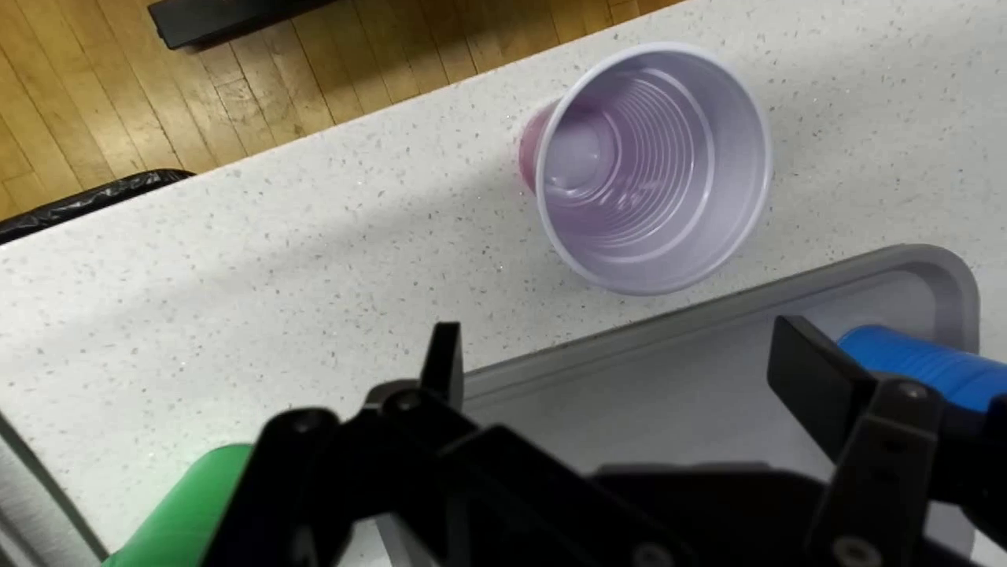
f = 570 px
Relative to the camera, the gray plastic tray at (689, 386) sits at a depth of thirty-eight centimetres.
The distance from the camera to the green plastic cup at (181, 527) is twenty-five centimetres.
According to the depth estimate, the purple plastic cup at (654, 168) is twenty-eight centimetres from the camera.
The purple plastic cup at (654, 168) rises twelve centimetres from the countertop.
